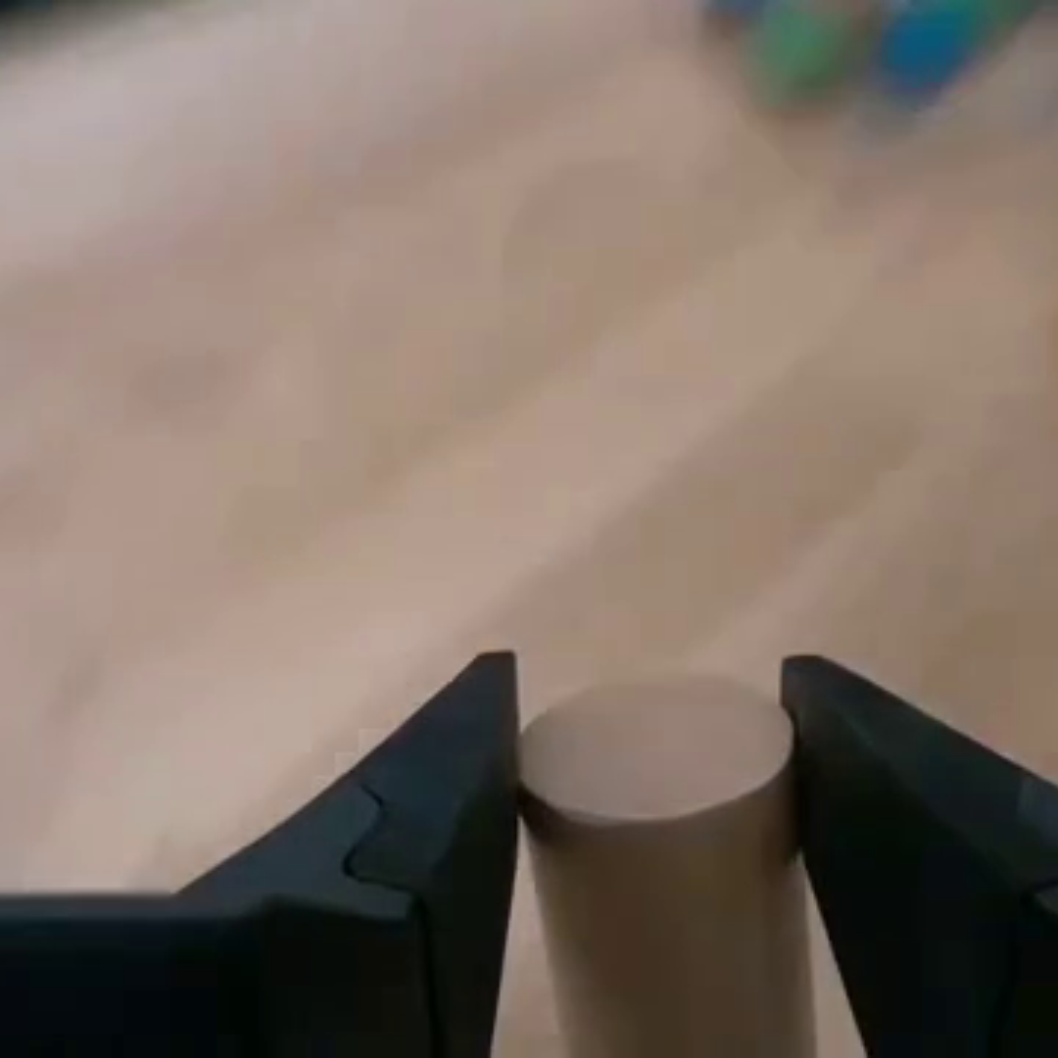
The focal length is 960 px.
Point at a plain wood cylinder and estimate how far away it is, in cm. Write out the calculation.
Location: (656, 839)
Opposite edges: (537, 883), (795, 863)
Size in pixels = √((795 - 537)² + (883 - 863)²) = 259 px
Physical size ≈ 2.6 cm
Depth = focal length × physical size / size in pixels = 960 × 2.6 / 259 = 9.6 cm
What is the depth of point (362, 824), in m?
0.07
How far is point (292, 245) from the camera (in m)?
0.32
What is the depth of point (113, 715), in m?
0.23
